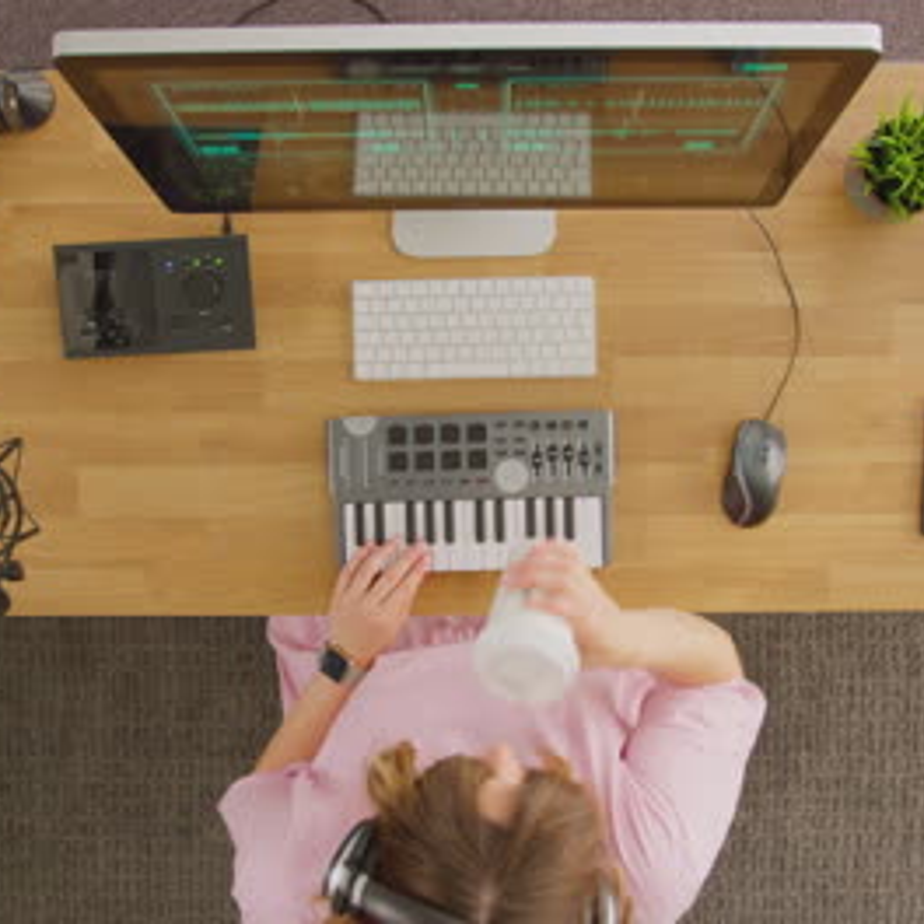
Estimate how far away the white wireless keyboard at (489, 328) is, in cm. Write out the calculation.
Edges: (351, 330), (597, 325)
Physical size: about 31.0 cm
Apparent size = sqrt((597 - 351)^2 + (330 - 325)^2) = 246 px
Focal length: about 1090 px
Depth = focal length * physical size / apparent size = 1090 * 31.0 / 246 = 137.4 cm
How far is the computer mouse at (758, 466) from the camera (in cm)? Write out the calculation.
Edges: (765, 419), (740, 527)
Physical size: about 13.8 cm
Apparent size = sqrt((765 - 740)^2 + (527 - 419)^2) = 111 px
Depth = focal length * physical size / apparent size = 1090 * 13.8 / 111 = 135.5 cm
